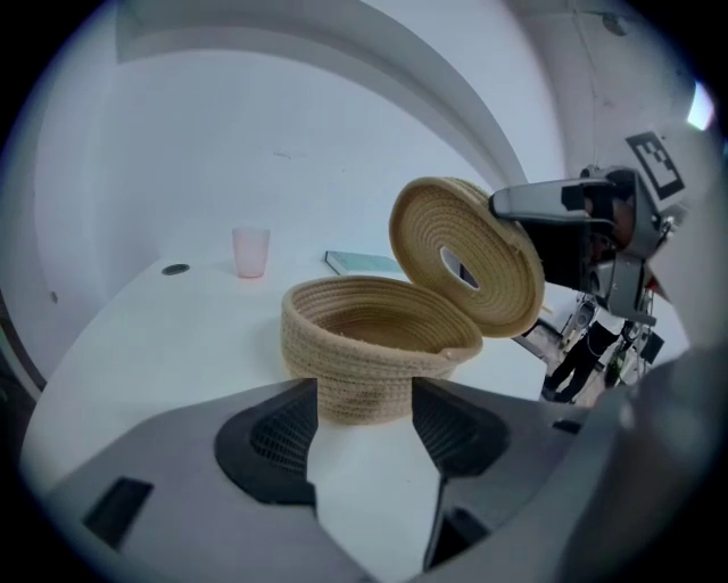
Input: Checking: how far is the spot at (399,359) from the spot at (375,330)?
Output: The distance is about 0.143m.
Input: What depth would a depth sensor at the camera report for the spot at (375,330)?
Output: Looks like 0.249m.
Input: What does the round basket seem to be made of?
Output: It seems to be made of coiled rope or woven fibre.
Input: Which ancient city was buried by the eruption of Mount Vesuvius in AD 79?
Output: The Roman city of Pompeii was buried by that eruption.
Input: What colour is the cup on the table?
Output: Light pink
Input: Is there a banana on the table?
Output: No, there isn't.
